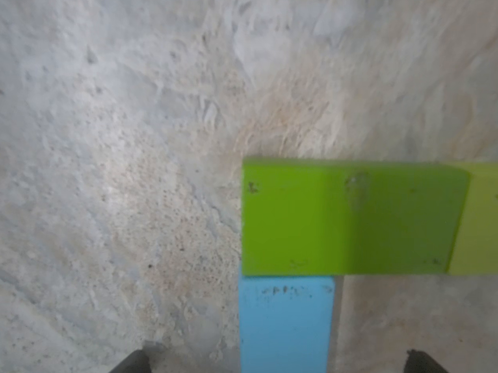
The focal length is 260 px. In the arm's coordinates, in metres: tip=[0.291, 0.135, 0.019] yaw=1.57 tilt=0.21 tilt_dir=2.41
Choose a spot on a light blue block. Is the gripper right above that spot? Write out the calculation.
Light blue block: at (284, 353)
Going straight down, the gripper lands at: (278, 362)
Offset right in the picture ≈ 0.001 m
Offset up in the picture ≈ 0.009 m
Picture right, in the arm's axes = (cos(yaw), sin(yaw)) = (cos(1.57), sin(1.57)) = (0.001, 1.000)
Picture up, in the arm's axes = (-sin(yaw), cos(yaw)) = (-1.000, 0.001)
Move = offset right · picture right + offset up · picture up = 0.001 · (0.001, 1.000) + 0.009 · (-1.000, 0.001) = (-0.009, 0.001) m
Target = tip + move = (0.291, 0.135) + (-0.009, 0.001) = (0.282, 0.136) m
Length of the move = √((-0.009)² + 0.001²) = 0.009 m
Lined up (within 0.02 m)? 0.009 < 0.02, so yes
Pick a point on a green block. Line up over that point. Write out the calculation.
Green block: at (347, 216)
Going straight down, the gripper lands at: (278, 362)
Offset right in the picture ≈ 0.018 m
Offset up in the picture ≈ 0.052 m
Picture right, in the arm's axes = (cos(yaw), sin(yaw)) = (cos(1.57), sin(1.57)) = (0.001, 1.000)
Picture up, in the arm's axes = (-sin(yaw), cos(yaw)) = (-1.000, 0.001)
Move = offset right · picture right + offset up · picture up = 0.018 · (0.001, 1.000) + 0.052 · (-1.000, 0.001) = (-0.052, 0.018) m
Target = tip + move = (0.291, 0.135) + (-0.052, 0.018) = (0.239, 0.153) m
Length of the move = √((-0.052)² + 0.018²) = 0.055 m
Lined up to begin with (within 0.02 m)? 0.055 ≥ 0.02, so no
